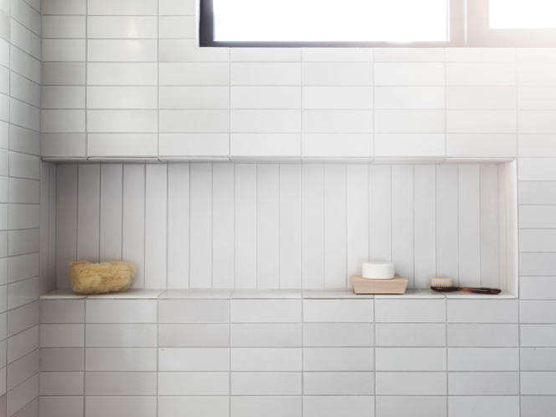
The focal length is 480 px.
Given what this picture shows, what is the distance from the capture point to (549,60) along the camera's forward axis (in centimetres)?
220

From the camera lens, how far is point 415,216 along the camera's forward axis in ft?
7.94

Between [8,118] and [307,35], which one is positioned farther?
[307,35]

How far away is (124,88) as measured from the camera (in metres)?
2.20

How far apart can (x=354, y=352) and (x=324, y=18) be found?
1.59 meters

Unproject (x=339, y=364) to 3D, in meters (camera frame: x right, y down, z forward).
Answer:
(0.28, 0.71, 2.19)

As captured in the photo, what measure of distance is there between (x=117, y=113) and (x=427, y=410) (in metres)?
1.95

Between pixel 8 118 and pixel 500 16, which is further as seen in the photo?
pixel 500 16

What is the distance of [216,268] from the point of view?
242 centimetres

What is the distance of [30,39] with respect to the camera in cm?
210

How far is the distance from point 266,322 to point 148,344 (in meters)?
0.54

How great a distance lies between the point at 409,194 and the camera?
243 cm

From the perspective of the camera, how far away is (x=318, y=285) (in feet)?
7.94

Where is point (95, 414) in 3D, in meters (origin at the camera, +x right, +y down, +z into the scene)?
(-0.82, 0.93, 2.19)

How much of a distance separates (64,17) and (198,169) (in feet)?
3.02

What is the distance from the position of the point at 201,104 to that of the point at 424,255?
131 cm

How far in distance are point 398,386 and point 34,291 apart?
168cm

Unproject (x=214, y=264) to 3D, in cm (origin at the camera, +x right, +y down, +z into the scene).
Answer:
(-32, 28, 242)

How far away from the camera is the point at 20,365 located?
6.61ft

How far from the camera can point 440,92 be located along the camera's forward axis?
2.20m
